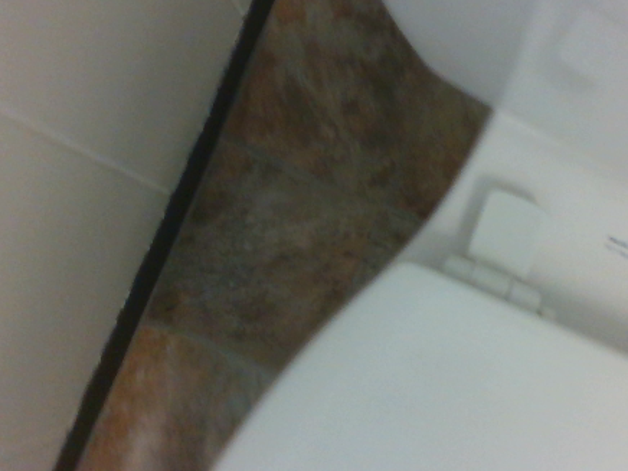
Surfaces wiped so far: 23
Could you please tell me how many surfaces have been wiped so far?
So far, 23 surfaces have been wiped.
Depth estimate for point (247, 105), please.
953 millimetres
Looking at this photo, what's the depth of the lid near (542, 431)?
432 millimetres
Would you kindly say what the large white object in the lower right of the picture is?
It appears to be a toilet with its lid closed.
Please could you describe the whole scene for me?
This is a slightly blurry, tilted view of a bathroom, with a white toilet on the right. Mottled brown and grey floor tiles run through the middle, and a pale tiled wall with a dark strip along its base is on the left.
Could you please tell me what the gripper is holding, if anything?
Nothing that can be seen.
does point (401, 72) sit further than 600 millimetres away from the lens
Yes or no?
yes
